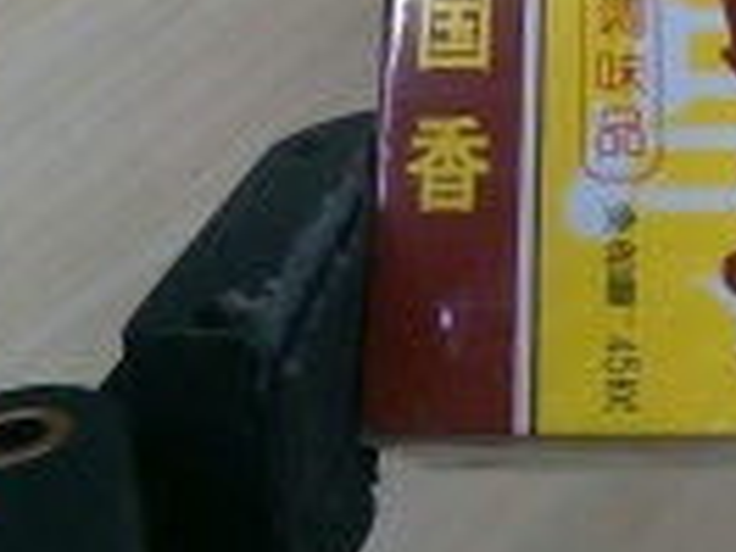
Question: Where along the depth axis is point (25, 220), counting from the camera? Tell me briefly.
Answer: The distance between the lens and point (25, 220) is 22.4 cm.

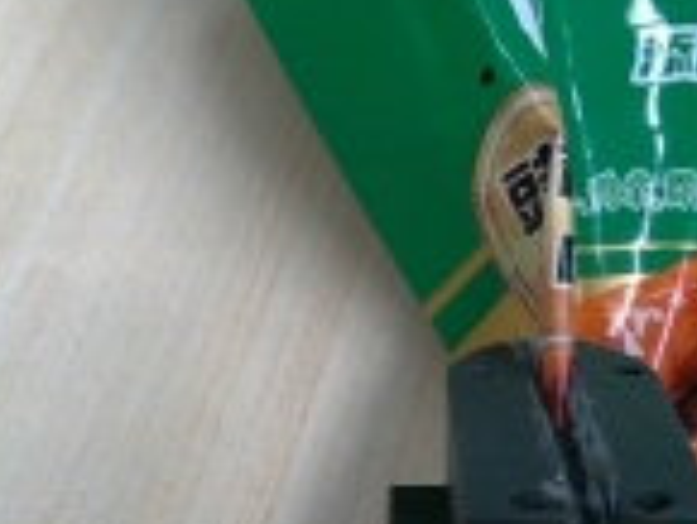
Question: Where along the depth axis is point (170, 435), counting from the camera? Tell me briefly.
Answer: The distance between the lens and point (170, 435) is 11.7 cm.

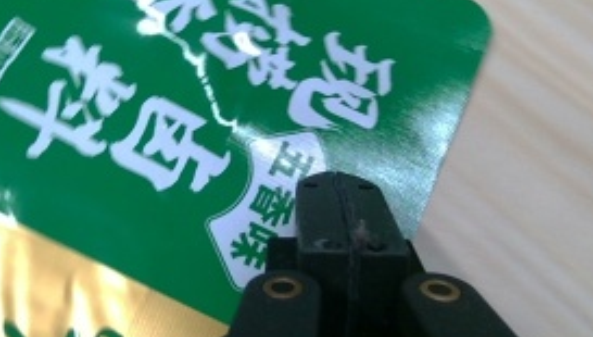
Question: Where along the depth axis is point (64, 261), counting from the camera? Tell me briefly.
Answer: The distance between the lens and point (64, 261) is 12.4 cm.

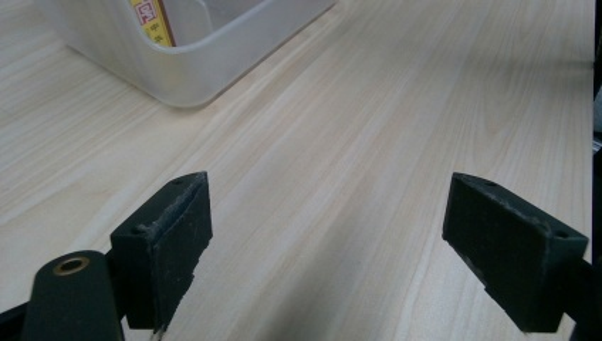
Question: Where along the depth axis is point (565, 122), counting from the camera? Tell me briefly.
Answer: The distance between the lens and point (565, 122) is 23.1 cm.

